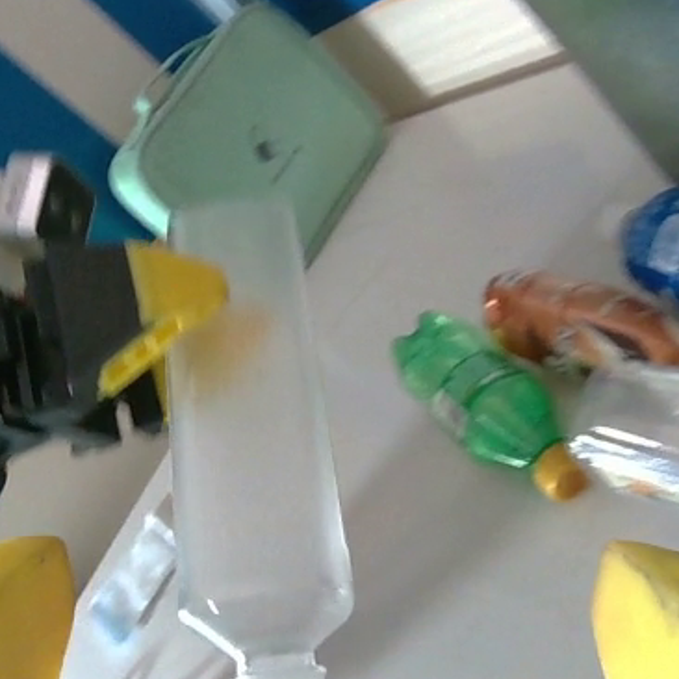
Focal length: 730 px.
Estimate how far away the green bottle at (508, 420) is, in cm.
45.9
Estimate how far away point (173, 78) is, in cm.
73.0
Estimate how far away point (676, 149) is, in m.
0.405
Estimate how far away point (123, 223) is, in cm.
82.8
